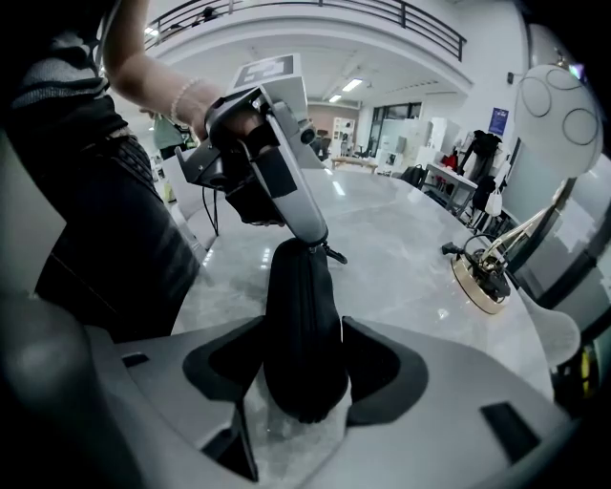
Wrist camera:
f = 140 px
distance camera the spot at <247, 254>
8.3 in
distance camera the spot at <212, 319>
5.3 in
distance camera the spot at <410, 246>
9.1 in
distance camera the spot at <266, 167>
3.6 in
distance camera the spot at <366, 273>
7.4 in
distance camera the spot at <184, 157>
4.2 in
